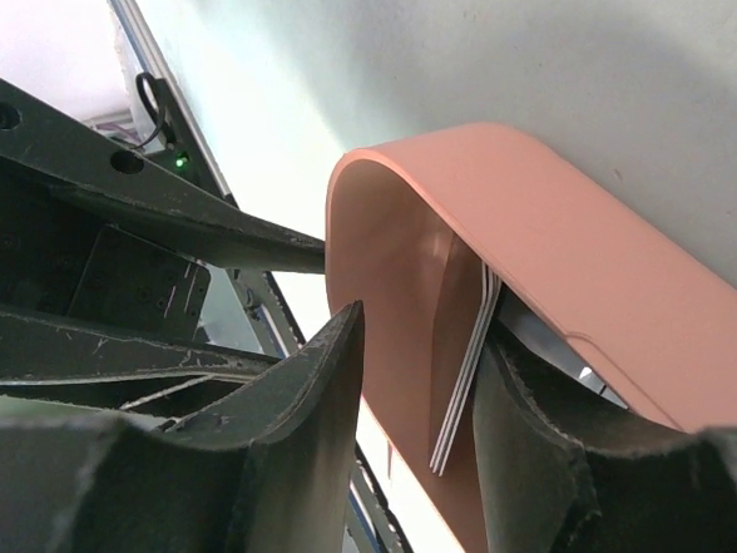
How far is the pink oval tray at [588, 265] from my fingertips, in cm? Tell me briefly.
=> 6.2 centimetres.
